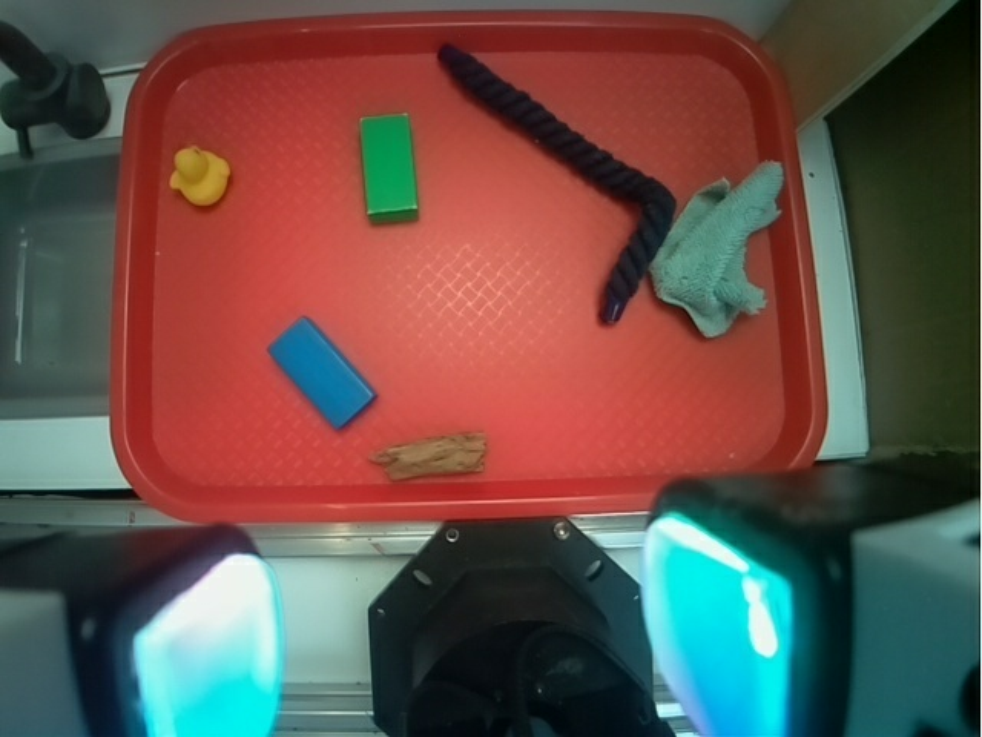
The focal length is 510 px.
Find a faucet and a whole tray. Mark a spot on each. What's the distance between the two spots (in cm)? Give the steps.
Faucet: pixel (48, 94), depth ≈ 27.4 cm
Whole tray: pixel (461, 490), depth ≈ 28.2 cm
Gap in the image plane ≈ 34.2 cm
Depth gap = 28.2 − 27.4 = 0.8 cm
Distance = √(gap in the image plane² + depth gap²) = √(34.2² + 0.8²) = 34.2 cm
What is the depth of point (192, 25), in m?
0.295
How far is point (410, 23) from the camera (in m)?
0.299
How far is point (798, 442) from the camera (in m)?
0.286
